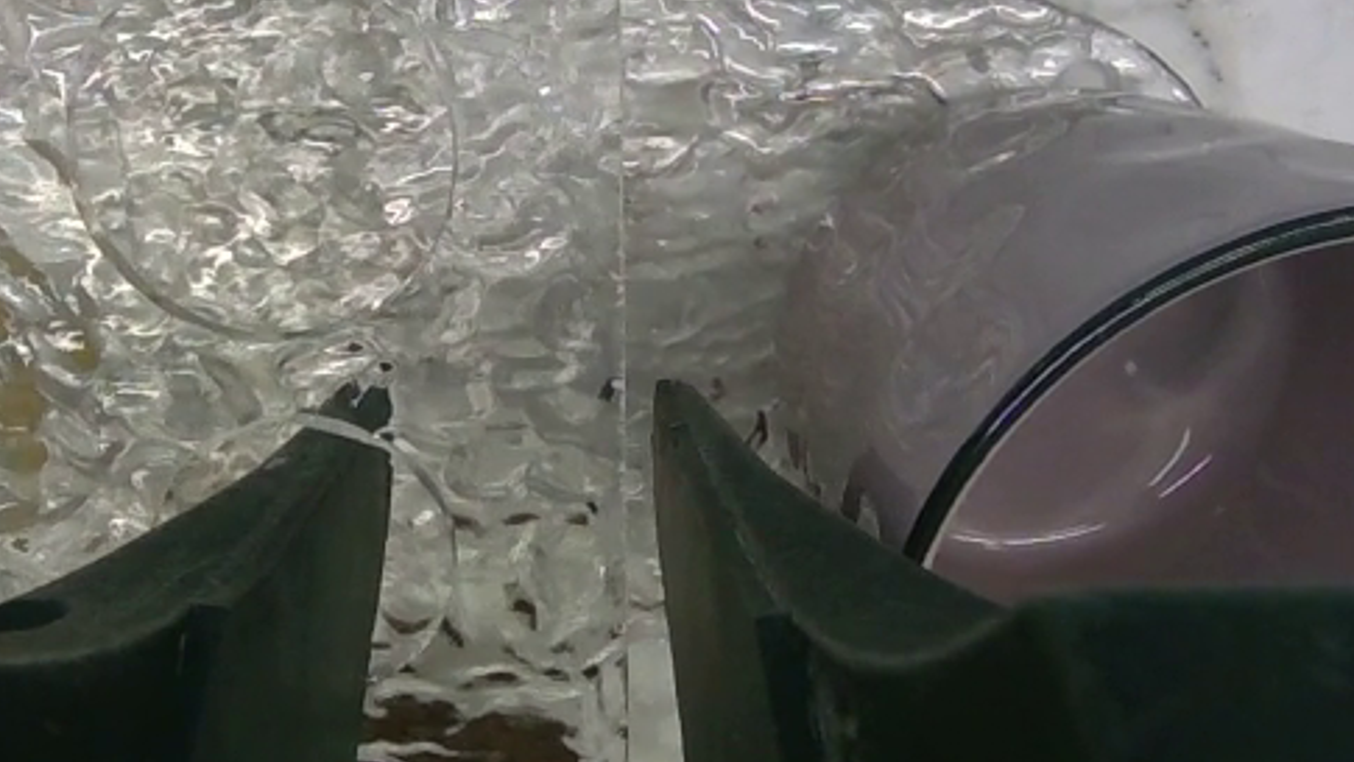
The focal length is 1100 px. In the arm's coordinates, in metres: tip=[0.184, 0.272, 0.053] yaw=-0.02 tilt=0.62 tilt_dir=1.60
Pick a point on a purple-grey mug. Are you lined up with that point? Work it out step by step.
Purple-grey mug: pixel (1199, 255)
Going straight down, the gripper lands at: (529, 413)
Gap right in the picture ≈ 0.060 m
Gap up in the picture ≈ 0.034 m
Picture right, in the arm's axes = (cos(yaw), sin(yaw)) = (cos(-0.02), sin(-0.02)) = (1.000, -0.020)
Picture up, in the arm's axes = (-sin(yaw), cos(yaw)) = (0.020, 1.000)
Move = gap right × picture right + gap up × picture up = 0.060 × (1.000, -0.020) + 0.034 × (0.020, 1.000) = (0.061, 0.033) m
New position = tip + move = (0.184, 0.272) + (0.061, 0.033) = (0.245, 0.305) m
Distance to move = √(0.061² + 0.033²) = 0.069 m
Lined up (within 0.02 m)? 0.069 ≥ 0.02, so no
